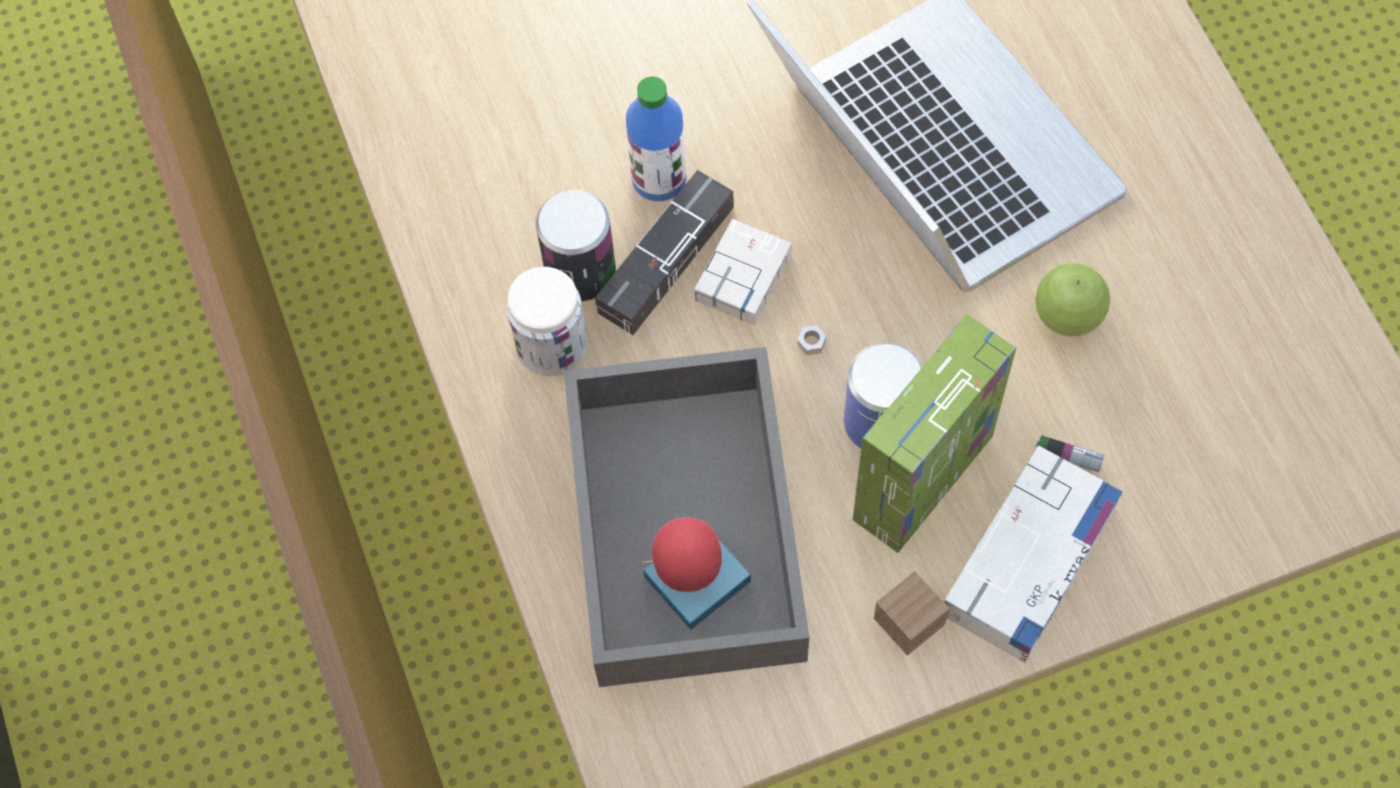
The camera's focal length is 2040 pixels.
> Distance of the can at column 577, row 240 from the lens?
approximately 2.01 metres
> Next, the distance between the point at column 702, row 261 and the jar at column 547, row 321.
approximately 0.22 metres
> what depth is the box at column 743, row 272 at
approximately 2.09 metres
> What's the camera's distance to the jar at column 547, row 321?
approximately 1.98 metres
